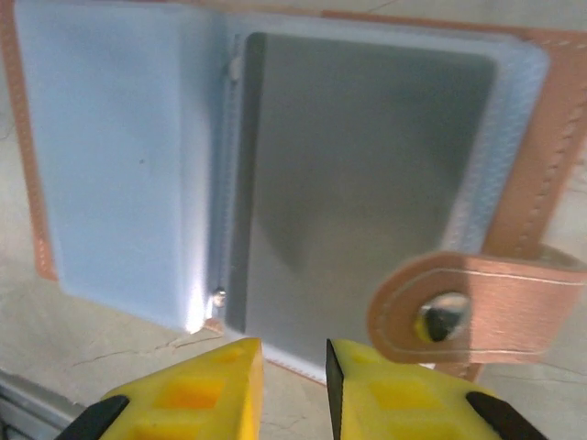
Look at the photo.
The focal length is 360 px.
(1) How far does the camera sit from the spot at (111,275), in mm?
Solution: 121 mm from the camera.
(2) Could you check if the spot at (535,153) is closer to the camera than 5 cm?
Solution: no
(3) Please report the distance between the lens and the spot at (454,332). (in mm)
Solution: Somewhere near 77 mm.
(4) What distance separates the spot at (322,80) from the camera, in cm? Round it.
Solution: I'd say 8 cm.
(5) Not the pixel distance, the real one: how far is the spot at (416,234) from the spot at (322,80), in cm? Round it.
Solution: They're about 4 cm apart.
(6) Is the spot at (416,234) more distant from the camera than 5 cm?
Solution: yes
